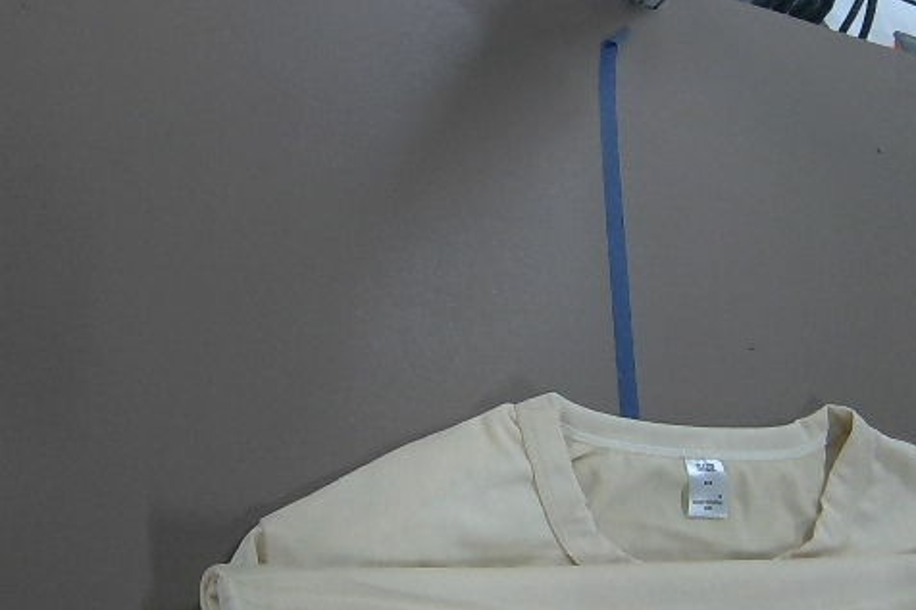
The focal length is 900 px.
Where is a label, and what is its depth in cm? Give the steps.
Pixel: (705, 474)
Edge pixels: (707, 458), (707, 518)
Apparent span = 518 − 458 = 60 px
Physical span ≈ 2.6 cm
Depth = focal length × physical span ÷ apparent span = 900 × 2.6 ÷ 60 = 39.0 cm
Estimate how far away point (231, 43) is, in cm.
39.2
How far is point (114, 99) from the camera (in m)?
0.365
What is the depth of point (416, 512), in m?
0.346
